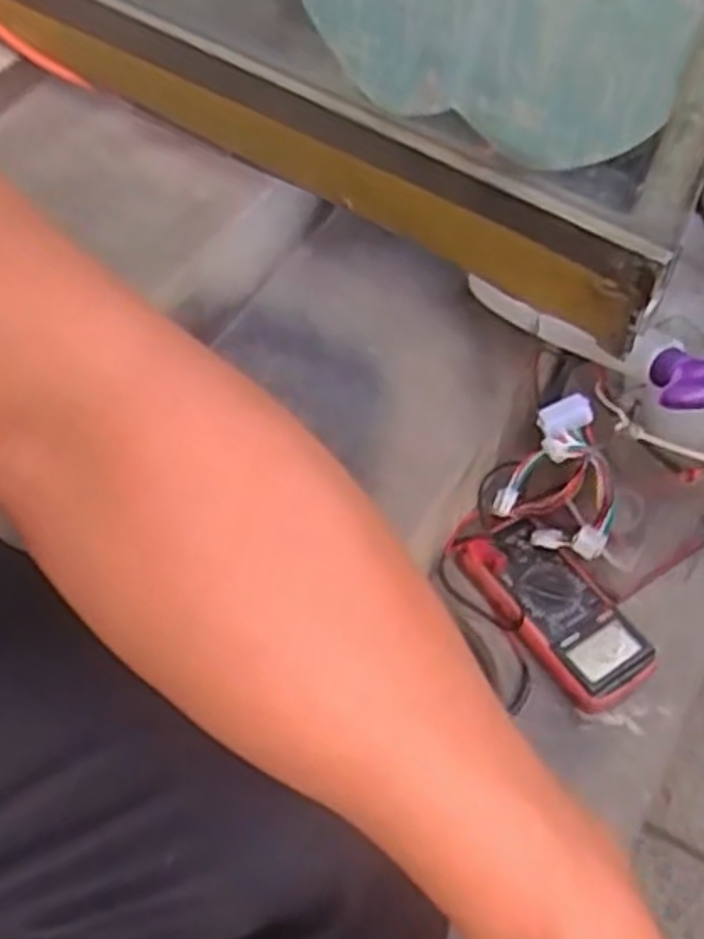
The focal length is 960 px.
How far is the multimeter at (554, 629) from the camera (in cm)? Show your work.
Edge pixels: (468, 525), (625, 696)
Actual span ≈ 20.8 cm
Apparent span = sqrt((625 - 468)^2 + (696 - 525)^2) = 232 px
Distance = focal length * actual span / apparent span = 960 * 20.8 / 232 = 86.1 cm
